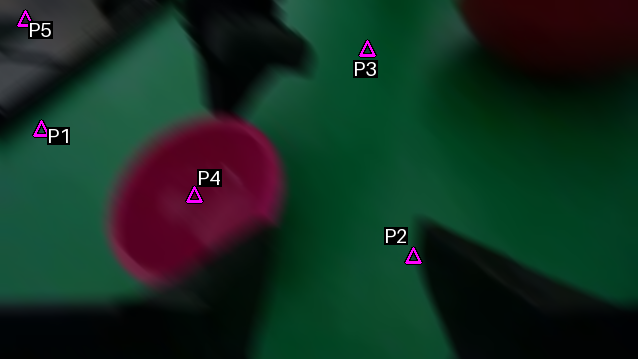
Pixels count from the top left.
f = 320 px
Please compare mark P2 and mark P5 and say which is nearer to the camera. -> Mark P2.
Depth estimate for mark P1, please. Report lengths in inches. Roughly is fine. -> 14 in.
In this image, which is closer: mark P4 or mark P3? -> Mark P4.
